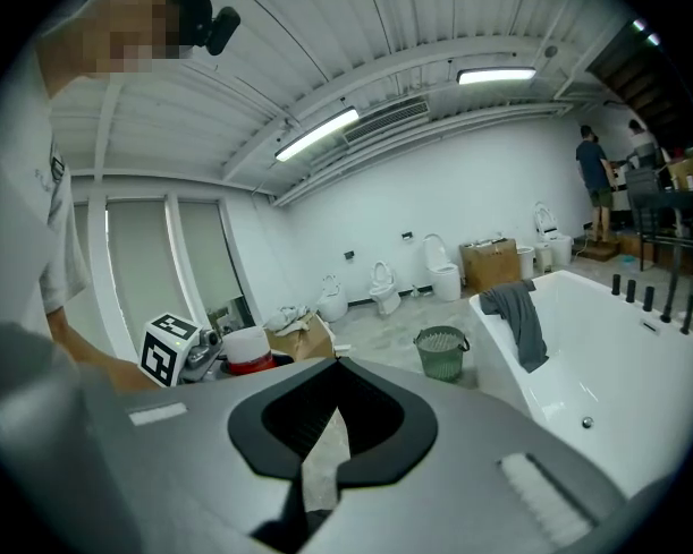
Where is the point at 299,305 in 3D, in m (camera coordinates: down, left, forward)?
(0.543, 0.885, 3.185)

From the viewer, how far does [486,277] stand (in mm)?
1793

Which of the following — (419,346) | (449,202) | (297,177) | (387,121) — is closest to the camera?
(419,346)

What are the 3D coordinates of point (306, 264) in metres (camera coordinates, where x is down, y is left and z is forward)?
(-0.264, 0.837, 3.551)

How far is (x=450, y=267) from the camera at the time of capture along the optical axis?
2.185 m

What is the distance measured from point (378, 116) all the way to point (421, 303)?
2684 mm

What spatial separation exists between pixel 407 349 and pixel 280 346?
1135mm

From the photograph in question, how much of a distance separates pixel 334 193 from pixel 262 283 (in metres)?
2.054

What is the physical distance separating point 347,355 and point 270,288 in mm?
1666

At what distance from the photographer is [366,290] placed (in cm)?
320.8

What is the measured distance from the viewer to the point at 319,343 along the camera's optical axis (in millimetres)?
1278

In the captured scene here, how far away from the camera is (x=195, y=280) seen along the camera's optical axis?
70.48 inches

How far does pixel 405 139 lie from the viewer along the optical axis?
6.799 ft

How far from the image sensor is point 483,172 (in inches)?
79.68

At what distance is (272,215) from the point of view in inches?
119.73

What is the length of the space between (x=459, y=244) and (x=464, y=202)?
2.193ft

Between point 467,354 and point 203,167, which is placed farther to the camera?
point 203,167

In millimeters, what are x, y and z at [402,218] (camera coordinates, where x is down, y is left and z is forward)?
(-972, -923, 2687)

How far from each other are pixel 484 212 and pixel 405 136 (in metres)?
1.667

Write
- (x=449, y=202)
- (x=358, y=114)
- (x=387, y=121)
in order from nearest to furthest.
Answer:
(x=358, y=114) < (x=387, y=121) < (x=449, y=202)

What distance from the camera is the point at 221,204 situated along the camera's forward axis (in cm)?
219.6

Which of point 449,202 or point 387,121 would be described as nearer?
point 387,121
